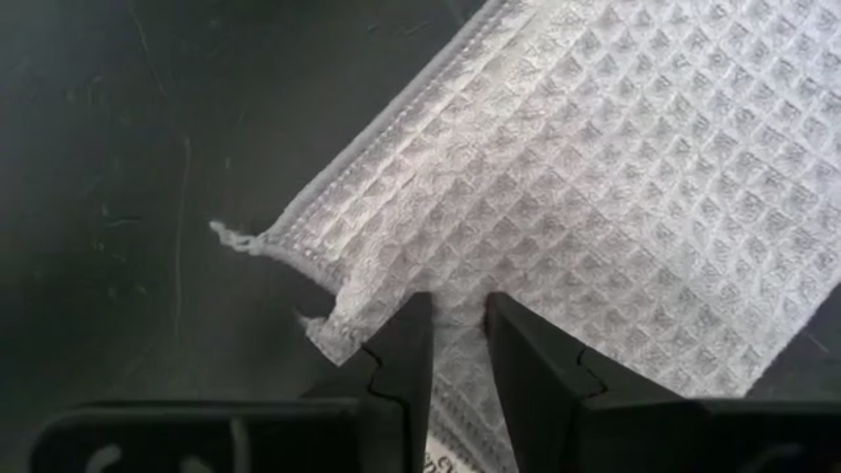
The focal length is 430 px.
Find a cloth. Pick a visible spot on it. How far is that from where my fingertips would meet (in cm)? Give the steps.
Where the fingertips would meet: at (463, 314), depth ≈ 11.0 cm
Cloth: at (591, 172), depth ≈ 9.7 cm
Ahead = object depth − fingertip depth = 9.7 − 11.0 = -1.3 cm
Right of the fingertips ≈ 2.8 cm
Down from the fingertips ≈ -3.4 cm
Straight-line distance = √(ahead² + right² + down²) = √((-1.3)² + 2.8² + (-3.4)²) = 4.6 cm
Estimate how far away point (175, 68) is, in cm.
10.4
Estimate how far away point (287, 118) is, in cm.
10.4
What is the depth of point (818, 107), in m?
0.101
